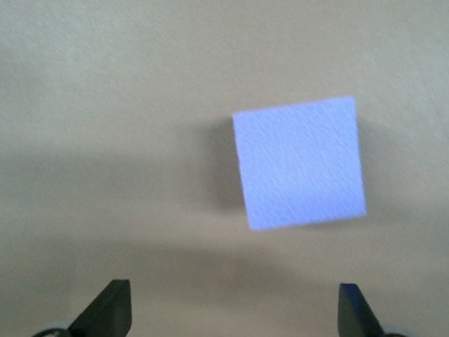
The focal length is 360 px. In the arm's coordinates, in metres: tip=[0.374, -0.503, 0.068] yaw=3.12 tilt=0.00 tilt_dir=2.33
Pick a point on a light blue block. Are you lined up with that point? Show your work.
Light blue block: at (297, 150)
Going straight down, the gripper lands at: (242, 249)
Error right in the picture: about 0.031 m
Error up in the picture: about 0.070 m
Picture right, in the arm's axes = (cos(yaw), sin(yaw)) = (cos(3.12), sin(3.12)) = (-1.000, 0.022)
Picture up, in the arm's axes = (-sin(yaw), cos(yaw)) = (-0.022, -1.000)
Move = error right * picture right + error up * picture up = 0.031 * (-1.000, 0.022) + 0.070 * (-0.022, -1.000) = (-0.033, -0.069) m
Goal = tip + move = (0.374, -0.503) + (-0.033, -0.069) = (0.341, -0.572) m
Length of the move = sqrt((-0.033)^2 + (-0.069)^2) = 0.076 m
Lined up (within 0.02 m)? 0.076 >= 0.02, so no
